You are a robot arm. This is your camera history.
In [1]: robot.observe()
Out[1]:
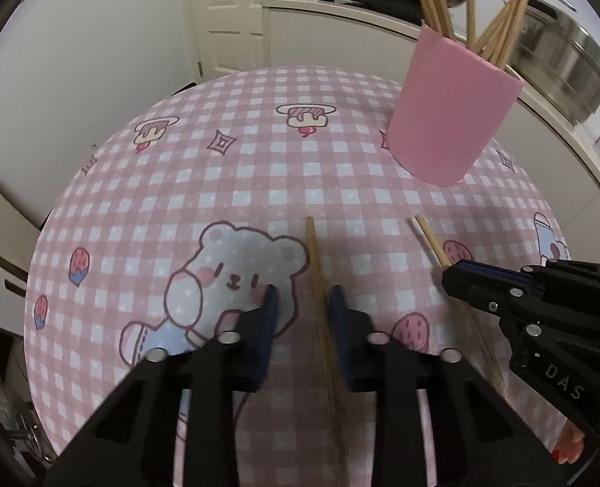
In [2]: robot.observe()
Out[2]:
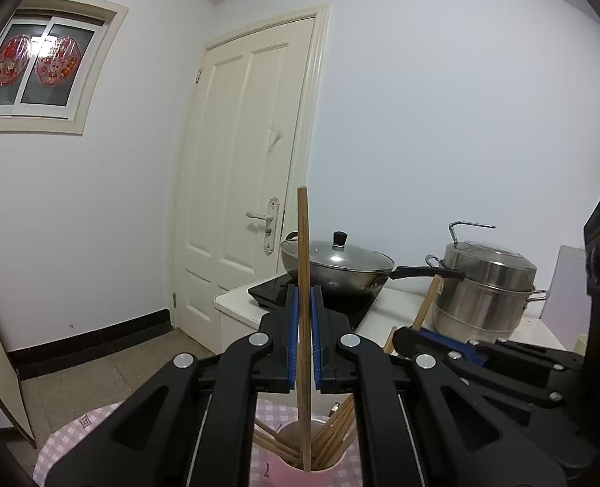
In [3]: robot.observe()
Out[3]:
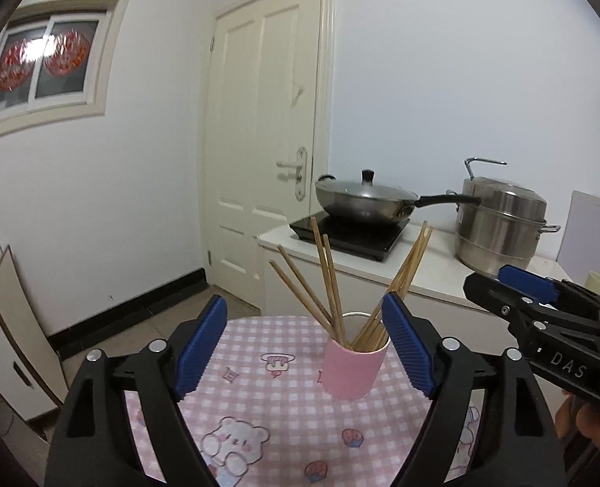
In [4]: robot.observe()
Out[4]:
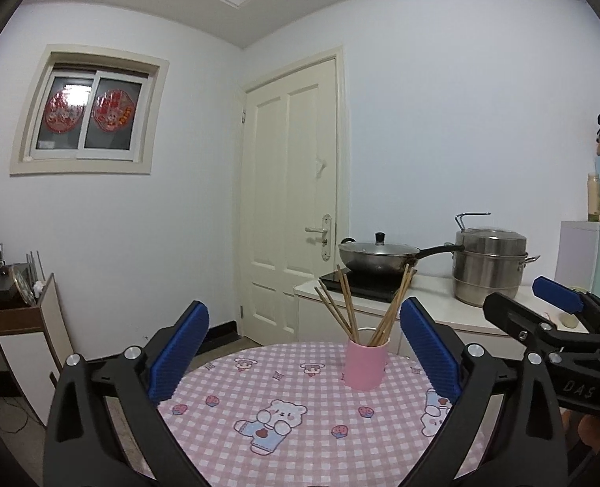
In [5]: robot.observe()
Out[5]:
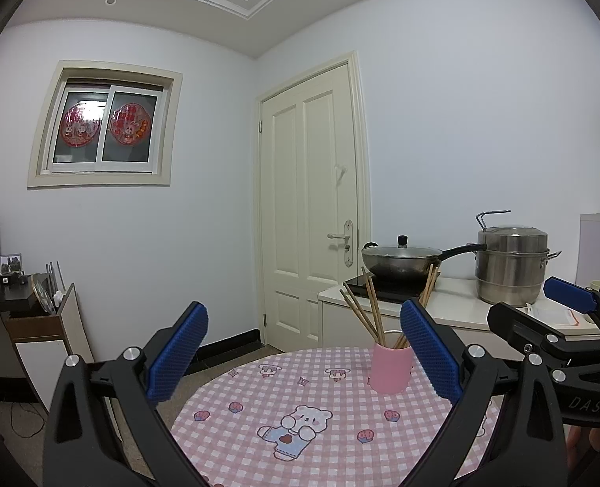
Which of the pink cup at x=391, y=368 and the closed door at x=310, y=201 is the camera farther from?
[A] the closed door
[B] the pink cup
A

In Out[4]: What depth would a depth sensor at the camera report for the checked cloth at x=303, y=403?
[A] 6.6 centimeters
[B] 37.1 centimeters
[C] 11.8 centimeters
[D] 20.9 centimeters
B

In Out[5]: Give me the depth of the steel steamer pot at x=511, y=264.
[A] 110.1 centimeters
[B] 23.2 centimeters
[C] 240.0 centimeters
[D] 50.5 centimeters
D

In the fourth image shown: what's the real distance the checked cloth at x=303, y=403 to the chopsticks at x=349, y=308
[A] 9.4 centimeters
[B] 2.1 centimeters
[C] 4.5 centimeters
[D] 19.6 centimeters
D

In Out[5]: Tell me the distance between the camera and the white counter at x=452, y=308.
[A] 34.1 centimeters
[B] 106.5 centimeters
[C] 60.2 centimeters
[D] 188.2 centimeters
C

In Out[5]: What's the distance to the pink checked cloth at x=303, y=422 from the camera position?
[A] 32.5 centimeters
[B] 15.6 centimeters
A

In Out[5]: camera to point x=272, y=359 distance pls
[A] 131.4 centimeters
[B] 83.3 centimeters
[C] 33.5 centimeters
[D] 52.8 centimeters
D

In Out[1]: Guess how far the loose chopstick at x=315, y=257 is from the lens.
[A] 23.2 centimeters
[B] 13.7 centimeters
B

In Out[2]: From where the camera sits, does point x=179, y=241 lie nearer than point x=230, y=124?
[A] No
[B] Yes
A

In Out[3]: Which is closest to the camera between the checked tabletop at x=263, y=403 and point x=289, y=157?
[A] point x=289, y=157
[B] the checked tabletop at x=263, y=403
B

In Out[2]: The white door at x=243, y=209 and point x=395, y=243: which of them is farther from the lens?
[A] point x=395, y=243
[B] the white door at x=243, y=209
B

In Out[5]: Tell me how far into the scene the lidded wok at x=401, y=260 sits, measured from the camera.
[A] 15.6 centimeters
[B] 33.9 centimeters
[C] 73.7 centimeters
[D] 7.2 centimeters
C

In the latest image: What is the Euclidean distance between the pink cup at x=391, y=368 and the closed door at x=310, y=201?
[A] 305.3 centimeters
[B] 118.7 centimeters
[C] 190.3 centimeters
B

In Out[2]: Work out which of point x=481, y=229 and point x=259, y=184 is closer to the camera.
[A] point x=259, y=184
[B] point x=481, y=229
B

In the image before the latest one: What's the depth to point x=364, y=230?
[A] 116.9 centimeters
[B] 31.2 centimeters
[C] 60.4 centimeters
A

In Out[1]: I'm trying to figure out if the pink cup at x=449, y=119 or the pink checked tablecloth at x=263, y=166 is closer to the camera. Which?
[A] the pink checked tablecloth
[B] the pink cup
B

